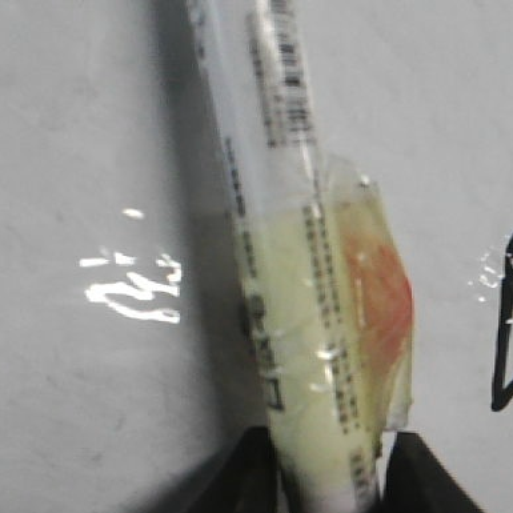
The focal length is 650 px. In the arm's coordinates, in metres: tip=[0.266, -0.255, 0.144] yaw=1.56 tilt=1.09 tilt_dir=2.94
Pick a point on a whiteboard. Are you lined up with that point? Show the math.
Whiteboard: pixel (49, 443)
Going straight down, the gripper lands at: (327, 480)
Error right in the image ≈ -0.046 m
Error up in the image ≈ -0.005 m (measured in the arm's xy plane; from this camera angle, the point appears above the landing spot)
Image right, in the arm's axes = (cos(yaw), sin(yaw)) = (cos(1.56), sin(1.56)) = (0.011, 1.000)
Image up, in the arm's axes = (-sin(yaw), cos(yaw)) = (-1.000, 0.011)
Move = error right × image right + error up × image up = -0.046 × (0.011, 1.000) + (-0.005) × (-1.000, 0.011) = (0.004, -0.046) m
New position = tip + move = (0.266, -0.255) + (0.004, -0.046) = (0.270, -0.301) m
Length of the move = √(0.004² + (-0.046)²) = 0.046 m
Lined up (within 0.02 m)? 0.046 ≥ 0.02, so no
